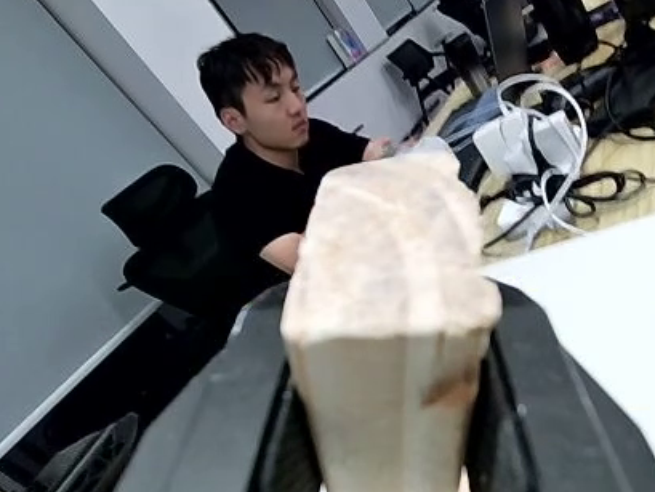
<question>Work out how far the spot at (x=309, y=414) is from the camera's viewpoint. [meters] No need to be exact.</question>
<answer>0.07 meters</answer>
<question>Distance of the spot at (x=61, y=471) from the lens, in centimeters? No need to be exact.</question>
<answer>34 centimeters</answer>
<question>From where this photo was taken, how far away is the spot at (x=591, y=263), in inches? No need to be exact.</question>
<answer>17 inches</answer>
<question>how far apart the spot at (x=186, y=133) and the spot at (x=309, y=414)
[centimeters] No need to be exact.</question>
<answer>183 centimeters</answer>
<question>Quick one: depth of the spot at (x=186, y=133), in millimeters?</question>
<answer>1782 millimeters</answer>
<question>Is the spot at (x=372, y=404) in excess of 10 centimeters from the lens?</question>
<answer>no</answer>
